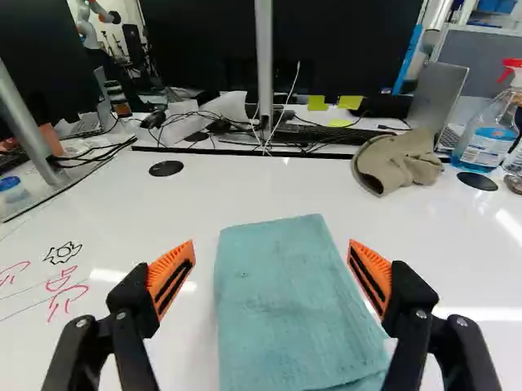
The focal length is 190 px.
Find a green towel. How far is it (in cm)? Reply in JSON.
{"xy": [298, 331], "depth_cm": 22.0}
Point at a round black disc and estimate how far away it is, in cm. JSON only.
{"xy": [169, 167], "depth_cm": 54.4}
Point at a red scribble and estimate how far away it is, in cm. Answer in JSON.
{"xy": [53, 305], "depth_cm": 25.3}
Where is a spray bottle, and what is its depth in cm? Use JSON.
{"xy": [475, 150], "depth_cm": 48.6}
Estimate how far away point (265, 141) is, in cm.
63.5
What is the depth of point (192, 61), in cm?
62.3
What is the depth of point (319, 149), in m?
0.63
